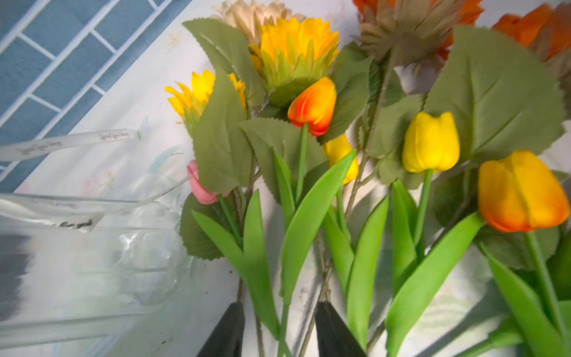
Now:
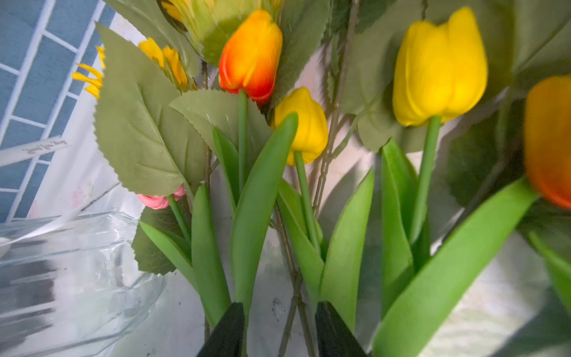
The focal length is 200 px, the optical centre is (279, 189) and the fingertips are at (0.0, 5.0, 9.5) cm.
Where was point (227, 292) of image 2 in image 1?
[268, 280]
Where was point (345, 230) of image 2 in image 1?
[369, 235]
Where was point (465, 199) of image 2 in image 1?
[444, 222]
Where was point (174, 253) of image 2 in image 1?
[228, 243]
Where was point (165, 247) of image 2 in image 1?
[219, 237]
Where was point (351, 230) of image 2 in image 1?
[373, 235]
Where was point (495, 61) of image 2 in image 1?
[463, 145]
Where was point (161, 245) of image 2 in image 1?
[214, 235]
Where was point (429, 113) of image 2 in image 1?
[428, 167]
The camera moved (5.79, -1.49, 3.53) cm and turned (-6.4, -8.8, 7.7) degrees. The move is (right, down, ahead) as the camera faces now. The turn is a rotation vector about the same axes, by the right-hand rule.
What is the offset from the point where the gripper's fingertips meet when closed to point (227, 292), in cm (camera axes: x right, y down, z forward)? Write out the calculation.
Same point in image 1: (268, 280)
Lens distortion: small
With the camera's turn undone = (268, 280) rotated by (6.4, 8.8, -7.7) degrees = (309, 253)
Parallax in x = 309 - 227 = 82 px
Pixels from centre = 309 - 279 = 30 px
Depth = (focal length · move right - pixels from centre · move ahead) / parallax = (200 · 5.79 - 30 · 3.53) / 82 = (1158 - 105.9) / 82 = 1052.1 / 82 = 12.8 cm
Right of the camera ≈ -3.3 cm
Down from the camera ≈ 6.2 cm
From the fingertips = (right, down, depth) - fingertips = (-3.3, 6.2, 12.8) - (0.0, 5.0, 9.5) = (-3.3, 1.2, 3.3) cm
Would the fingertips close on that exact spot? no
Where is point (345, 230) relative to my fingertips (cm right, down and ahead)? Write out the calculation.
Same point in image 1: (369, 235)
Lens distortion: small
With the camera's turn undone = (369, 235) rotated by (6.4, 8.8, -7.7) degrees = (411, 200)
Parallax in x = 411 - 345 = 66 px
Pixels from centre = 411 - 279 = 132 px
Depth = (focal length · move right - pixels from centre · move ahead) / parallax = (200 · 5.79 - 132 · 3.53) / 66 = (1158 - 465.96) / 66 = 692.04 / 66 = 10.5 cm
Right of the camera ≈ 3.5 cm
Down from the camera ≈ 2.0 cm
From the fingertips = (right, down, depth) - fingertips = (3.5, 2.0, 10.5) - (0.0, 5.0, 9.5) = (3.5, -3.0, 1.0) cm
Would the fingertips close on that exact spot? no
